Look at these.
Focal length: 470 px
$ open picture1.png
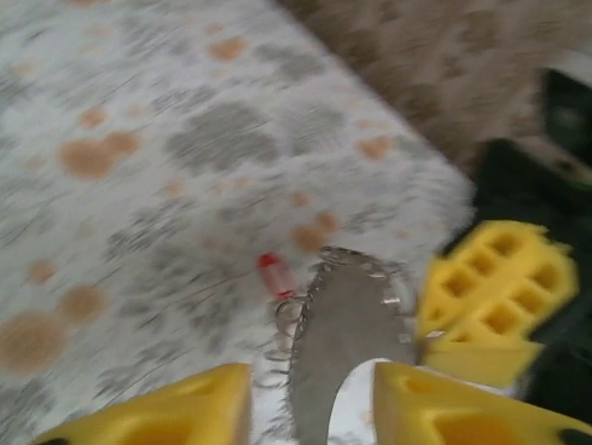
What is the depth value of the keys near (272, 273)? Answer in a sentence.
From the viewpoint of this photo, the keys near (272, 273) are 431 mm away.
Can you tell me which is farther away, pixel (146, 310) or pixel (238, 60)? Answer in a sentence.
Of the pair pixel (146, 310) and pixel (238, 60), the one farther out is pixel (238, 60).
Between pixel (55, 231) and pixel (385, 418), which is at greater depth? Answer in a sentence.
As for pixel (55, 231) and pixel (385, 418), the farther away is pixel (55, 231).
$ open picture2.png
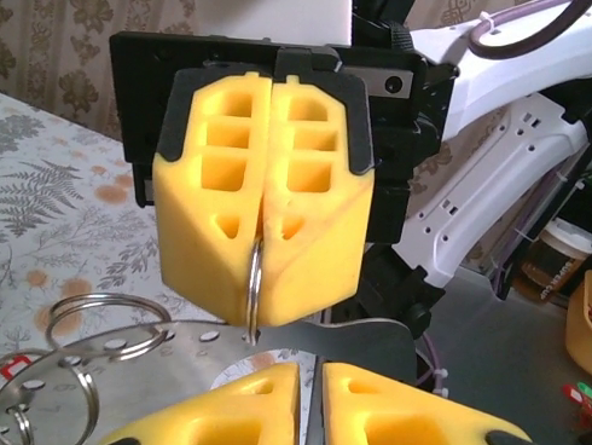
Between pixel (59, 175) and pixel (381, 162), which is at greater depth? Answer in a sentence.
Comparing pixel (381, 162) and pixel (59, 175), the more distant object is pixel (59, 175).
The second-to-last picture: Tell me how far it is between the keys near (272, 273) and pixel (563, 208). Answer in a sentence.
A straight line from the keys near (272, 273) to pixel (563, 208) would be 283 mm long.
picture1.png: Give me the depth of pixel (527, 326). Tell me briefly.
The range from the camera to pixel (527, 326) is 163 mm.
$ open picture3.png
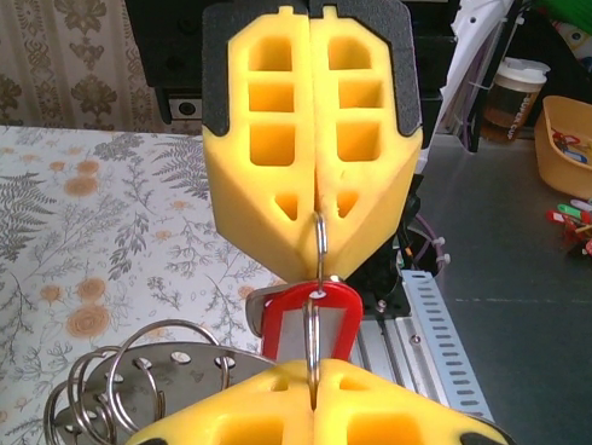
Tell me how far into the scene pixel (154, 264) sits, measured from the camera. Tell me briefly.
The camera is separated from pixel (154, 264) by 536 mm.
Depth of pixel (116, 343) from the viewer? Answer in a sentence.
From the look of it, pixel (116, 343) is 458 mm from the camera.
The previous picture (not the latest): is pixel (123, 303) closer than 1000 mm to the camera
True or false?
True
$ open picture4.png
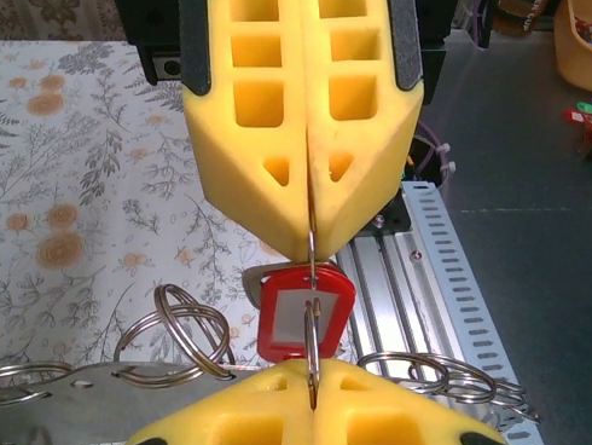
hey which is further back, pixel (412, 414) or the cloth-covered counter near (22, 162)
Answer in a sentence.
Ranking pixel (412, 414) and the cloth-covered counter near (22, 162) by depth, the farther comes out as the cloth-covered counter near (22, 162).
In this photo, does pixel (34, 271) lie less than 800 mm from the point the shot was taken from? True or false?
True
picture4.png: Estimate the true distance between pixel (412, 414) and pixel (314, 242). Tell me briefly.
Straight-line distance, pixel (412, 414) to pixel (314, 242): 36 mm.
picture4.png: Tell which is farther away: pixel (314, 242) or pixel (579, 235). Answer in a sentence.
Of pixel (314, 242) and pixel (579, 235), the one with the larger depth is pixel (579, 235).
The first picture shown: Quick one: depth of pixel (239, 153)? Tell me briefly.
The depth of pixel (239, 153) is 516 mm.
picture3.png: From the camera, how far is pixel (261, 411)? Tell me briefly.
The z-distance from the camera to pixel (261, 411) is 72 mm.
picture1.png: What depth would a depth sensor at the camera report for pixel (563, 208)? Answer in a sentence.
Seen from the camera, pixel (563, 208) lies at a depth of 184 mm.
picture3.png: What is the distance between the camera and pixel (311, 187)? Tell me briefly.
The z-distance from the camera to pixel (311, 187) is 102 mm.
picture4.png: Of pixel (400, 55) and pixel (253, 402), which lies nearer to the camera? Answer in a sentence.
From the camera's viewpoint, the closer of pixel (400, 55) and pixel (253, 402) is pixel (253, 402).
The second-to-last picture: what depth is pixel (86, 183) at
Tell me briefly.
Pixel (86, 183) lies at roughly 620 mm from the camera.
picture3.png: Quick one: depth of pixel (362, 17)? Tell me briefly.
From the lens, pixel (362, 17) is about 116 mm away.
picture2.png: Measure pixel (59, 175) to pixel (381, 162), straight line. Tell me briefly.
Pixel (59, 175) and pixel (381, 162) are 560 mm apart.
